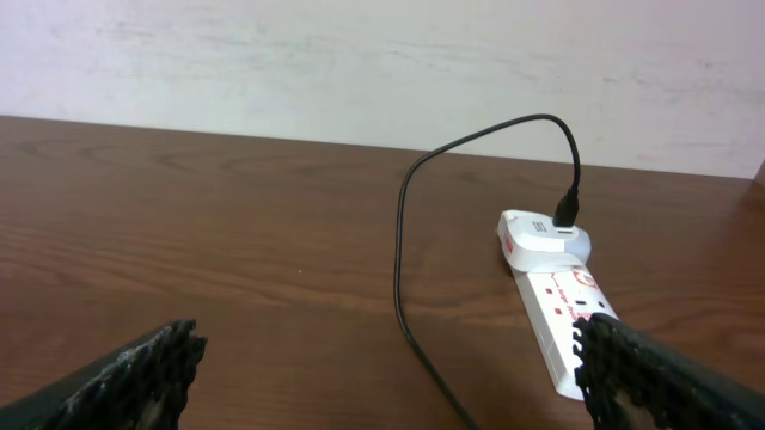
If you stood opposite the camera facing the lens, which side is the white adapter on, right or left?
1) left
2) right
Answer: 1
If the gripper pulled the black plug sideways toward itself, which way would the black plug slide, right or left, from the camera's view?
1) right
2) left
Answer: 2
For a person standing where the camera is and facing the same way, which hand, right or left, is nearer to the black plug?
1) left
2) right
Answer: 2
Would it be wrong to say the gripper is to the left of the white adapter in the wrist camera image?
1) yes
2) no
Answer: 2
